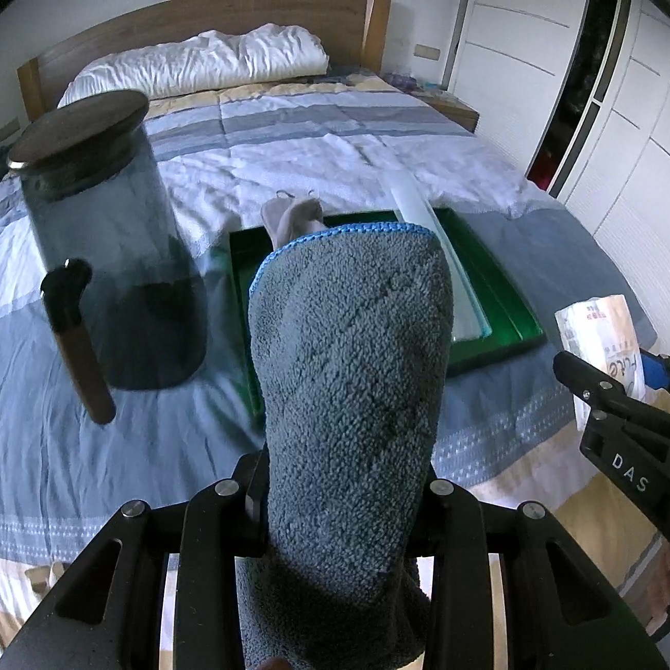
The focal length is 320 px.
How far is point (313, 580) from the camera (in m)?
0.062
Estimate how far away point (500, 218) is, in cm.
48.2
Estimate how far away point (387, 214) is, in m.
0.401
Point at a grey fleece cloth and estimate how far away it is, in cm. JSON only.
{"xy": [350, 310], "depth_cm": 8.1}
